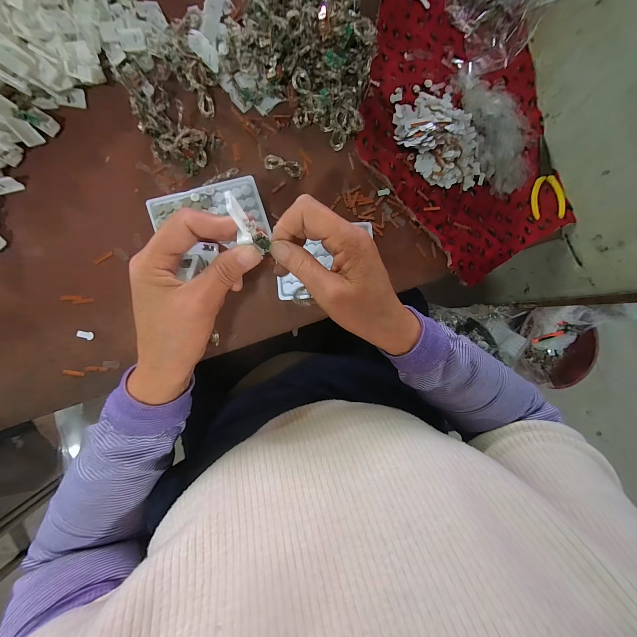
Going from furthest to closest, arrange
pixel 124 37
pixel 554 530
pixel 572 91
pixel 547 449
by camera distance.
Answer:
pixel 572 91
pixel 124 37
pixel 547 449
pixel 554 530

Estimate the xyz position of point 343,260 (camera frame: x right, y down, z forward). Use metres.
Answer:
(0.018, -0.042, 0.196)

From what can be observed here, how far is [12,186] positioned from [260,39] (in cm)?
33.0

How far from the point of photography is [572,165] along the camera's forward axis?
1.262ft

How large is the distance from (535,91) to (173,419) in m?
0.63

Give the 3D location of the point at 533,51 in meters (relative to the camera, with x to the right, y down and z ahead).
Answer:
(0.298, -0.371, 0.374)

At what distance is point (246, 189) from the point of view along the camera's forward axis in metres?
0.34

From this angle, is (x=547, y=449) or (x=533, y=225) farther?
(x=533, y=225)

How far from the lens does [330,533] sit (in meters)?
0.19

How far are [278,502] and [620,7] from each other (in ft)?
2.00

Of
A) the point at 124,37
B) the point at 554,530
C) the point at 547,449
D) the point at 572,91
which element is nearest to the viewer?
the point at 554,530

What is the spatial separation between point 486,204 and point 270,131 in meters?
0.32

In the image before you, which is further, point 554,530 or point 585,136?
point 585,136

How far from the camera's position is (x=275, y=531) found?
190 mm

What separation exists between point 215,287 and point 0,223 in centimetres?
32.0

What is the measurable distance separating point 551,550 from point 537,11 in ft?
1.93

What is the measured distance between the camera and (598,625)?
14.2cm

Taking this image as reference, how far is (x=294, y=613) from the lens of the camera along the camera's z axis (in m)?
0.16

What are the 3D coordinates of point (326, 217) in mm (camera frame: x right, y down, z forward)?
(6, -71, 190)

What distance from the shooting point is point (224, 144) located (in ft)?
1.12

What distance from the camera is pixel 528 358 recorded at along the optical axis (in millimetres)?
1244

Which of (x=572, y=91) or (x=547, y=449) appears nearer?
(x=547, y=449)

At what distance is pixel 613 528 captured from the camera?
18.9 centimetres
